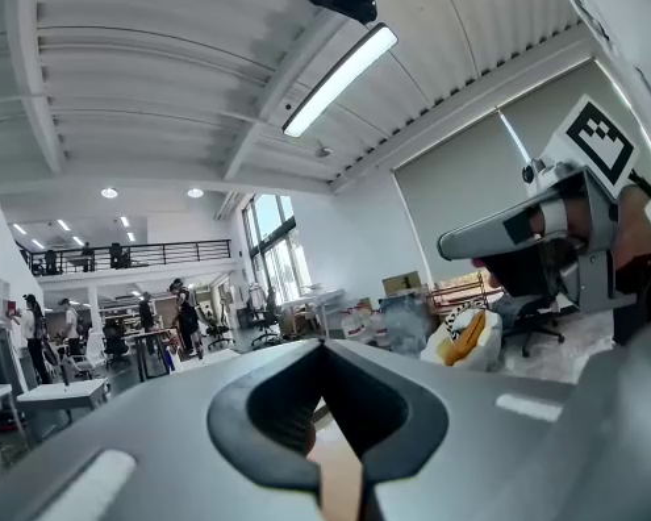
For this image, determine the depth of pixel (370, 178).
299.4cm from the camera.
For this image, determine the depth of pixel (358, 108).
178.6cm from the camera.
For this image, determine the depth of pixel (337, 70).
102.3cm from the camera.
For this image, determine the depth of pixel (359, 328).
279.5cm from the camera.
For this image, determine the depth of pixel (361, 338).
274.0cm from the camera.
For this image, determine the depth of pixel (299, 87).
135.8cm from the camera.
